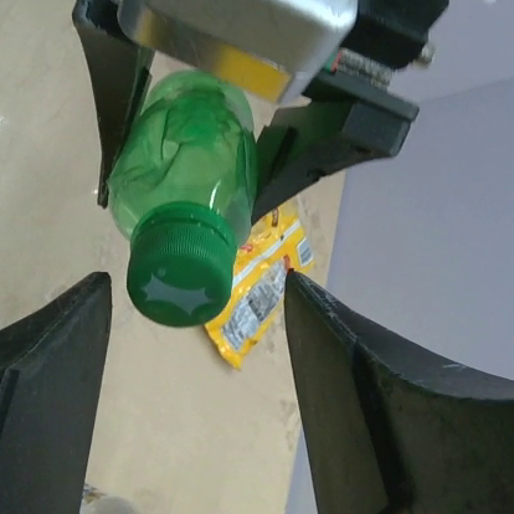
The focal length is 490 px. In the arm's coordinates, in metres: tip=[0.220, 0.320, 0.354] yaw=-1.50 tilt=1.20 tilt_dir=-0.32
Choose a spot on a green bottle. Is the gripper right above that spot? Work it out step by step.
Green bottle: pixel (184, 178)
Spot straight below the gripper: (196, 282)
Error right in the image: about 0.006 m (measured in the arm's xy plane; from this camera angle, the point appears left of the landing spot)
Error up in the image: about 0.036 m
Image right, in the arm's axes = (cos(yaw), sin(yaw)) = (cos(-1.50), sin(-1.50)) = (0.071, -0.997)
Image up, in the arm's axes = (-sin(yaw), cos(yaw)) = (0.997, 0.071)
Move = error right * image right + error up * image up = 0.006 * (0.071, -0.997) + 0.036 * (0.997, 0.071) = (0.036, -0.003) m
Goal = tip + move = (0.220, 0.320) + (0.036, -0.003) = (0.256, 0.317) m
Length of the move = sqrt(0.036^2 + (-0.003)^2) = 0.036 m
Lined up (within 0.02 m)? 0.036 >= 0.02, so no
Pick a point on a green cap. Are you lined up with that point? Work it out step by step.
Green cap: pixel (184, 247)
Spot straight below the gripper: (196, 282)
Error right in the image: about -0.016 m
Error up in the image: about 0.008 m
Image right, in the arm's axes = (cos(yaw), sin(yaw)) = (cos(-1.50), sin(-1.50)) = (0.071, -0.997)
Image up, in the arm's axes = (-sin(yaw), cos(yaw)) = (0.997, 0.071)
Move = error right * image right + error up * image up = -0.016 * (0.071, -0.997) + 0.008 * (0.997, 0.071) = (0.007, 0.017) m
Goal = tip + move = (0.220, 0.320) + (0.007, 0.017) = (0.227, 0.337) m
Length of the move = sqrt(0.007^2 + 0.017^2) = 0.018 m
Lined up (within 0.02 m)? 0.018 < 0.02, so yes
